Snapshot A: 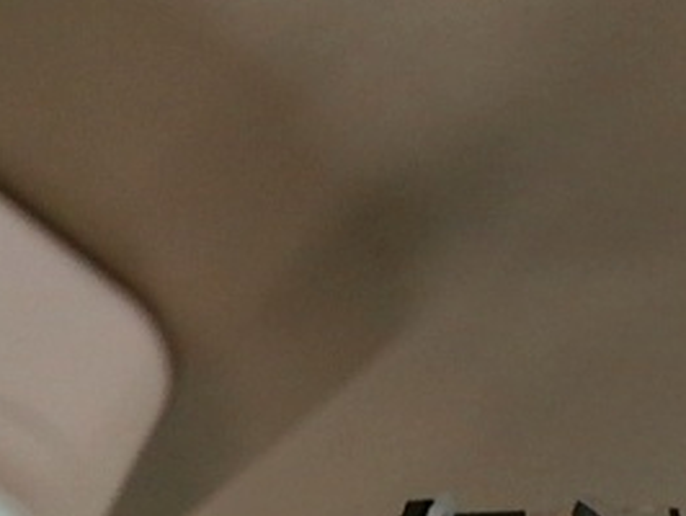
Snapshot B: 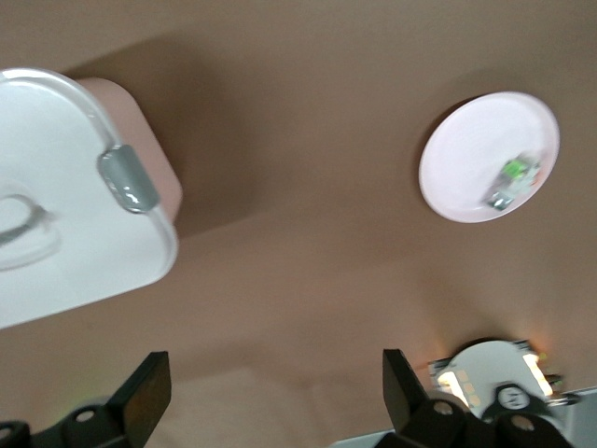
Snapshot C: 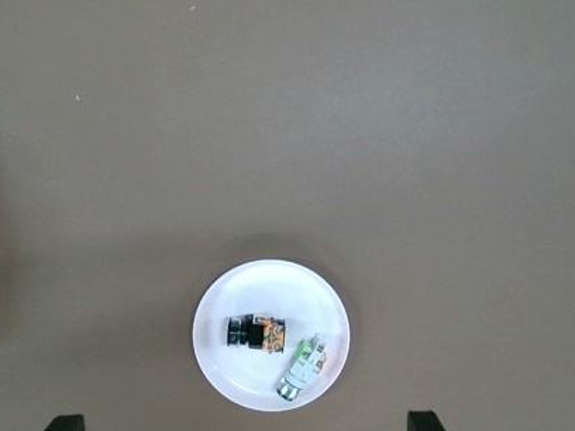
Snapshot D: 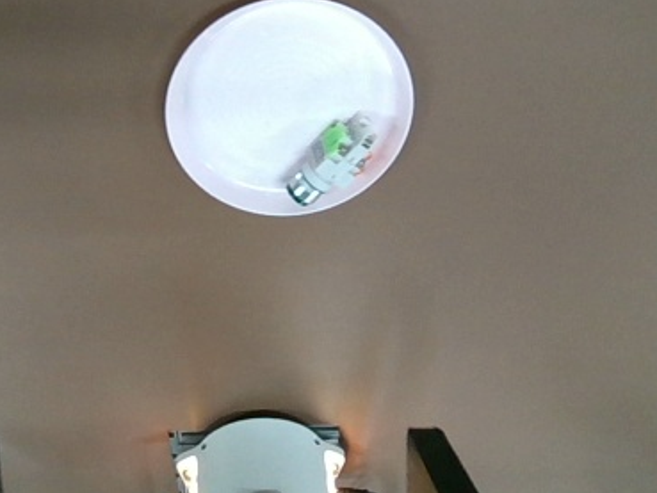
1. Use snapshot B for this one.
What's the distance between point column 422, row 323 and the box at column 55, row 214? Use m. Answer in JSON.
{"result_m": 0.590}
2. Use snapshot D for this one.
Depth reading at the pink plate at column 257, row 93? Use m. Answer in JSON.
{"result_m": 0.506}
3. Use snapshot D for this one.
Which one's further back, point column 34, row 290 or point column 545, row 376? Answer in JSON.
{"result": "point column 545, row 376"}
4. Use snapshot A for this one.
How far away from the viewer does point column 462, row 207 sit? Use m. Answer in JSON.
{"result_m": 0.376}
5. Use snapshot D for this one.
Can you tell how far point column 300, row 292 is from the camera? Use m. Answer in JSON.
{"result_m": 0.649}
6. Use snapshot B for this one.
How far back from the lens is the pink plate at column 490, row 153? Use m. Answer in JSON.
{"result_m": 0.497}
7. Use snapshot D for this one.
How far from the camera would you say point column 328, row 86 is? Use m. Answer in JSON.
{"result_m": 0.512}
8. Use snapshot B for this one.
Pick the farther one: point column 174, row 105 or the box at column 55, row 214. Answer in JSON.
{"result": "point column 174, row 105"}
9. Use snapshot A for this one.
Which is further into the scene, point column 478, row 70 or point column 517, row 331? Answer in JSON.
{"result": "point column 517, row 331"}
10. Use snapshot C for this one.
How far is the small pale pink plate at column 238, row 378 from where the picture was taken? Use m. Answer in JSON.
{"result_m": 0.655}
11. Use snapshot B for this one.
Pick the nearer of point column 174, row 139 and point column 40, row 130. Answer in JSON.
{"result": "point column 40, row 130"}
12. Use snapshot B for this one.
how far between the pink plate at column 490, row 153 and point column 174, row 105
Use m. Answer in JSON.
{"result_m": 0.428}
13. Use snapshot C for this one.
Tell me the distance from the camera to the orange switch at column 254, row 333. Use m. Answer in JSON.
{"result_m": 0.631}
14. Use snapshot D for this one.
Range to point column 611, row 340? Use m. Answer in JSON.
{"result_m": 0.746}
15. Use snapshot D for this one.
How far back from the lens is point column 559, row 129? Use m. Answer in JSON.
{"result_m": 0.569}
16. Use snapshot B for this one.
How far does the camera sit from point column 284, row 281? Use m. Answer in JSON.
{"result_m": 0.605}
